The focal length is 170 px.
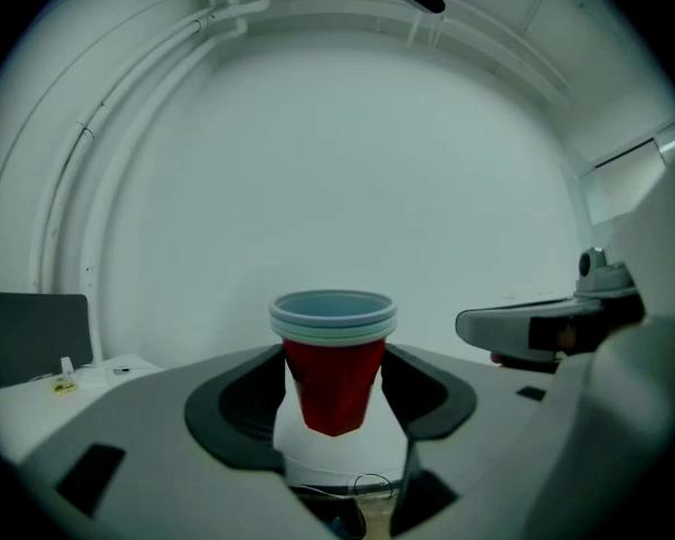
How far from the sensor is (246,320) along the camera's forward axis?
425 mm

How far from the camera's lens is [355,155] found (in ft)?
1.484

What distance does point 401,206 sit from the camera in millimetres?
447

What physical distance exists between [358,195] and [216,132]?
0.616 m

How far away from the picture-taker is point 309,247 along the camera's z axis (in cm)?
43.7

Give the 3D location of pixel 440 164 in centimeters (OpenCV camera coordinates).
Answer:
(34.6, -34.9, 45.7)

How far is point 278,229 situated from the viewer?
43.7 cm

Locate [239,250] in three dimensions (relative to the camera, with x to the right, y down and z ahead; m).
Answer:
(-0.274, -0.052, 0.433)

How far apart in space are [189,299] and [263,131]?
0.607 metres

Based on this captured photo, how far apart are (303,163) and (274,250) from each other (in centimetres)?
27.6

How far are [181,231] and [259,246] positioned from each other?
1.018ft

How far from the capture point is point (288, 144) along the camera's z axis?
1.479 ft

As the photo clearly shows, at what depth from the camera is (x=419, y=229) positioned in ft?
1.461

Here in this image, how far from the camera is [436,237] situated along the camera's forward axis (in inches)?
17.53

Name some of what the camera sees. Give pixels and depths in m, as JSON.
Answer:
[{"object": "plain white wall", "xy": [348, 179], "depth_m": 0.448}]
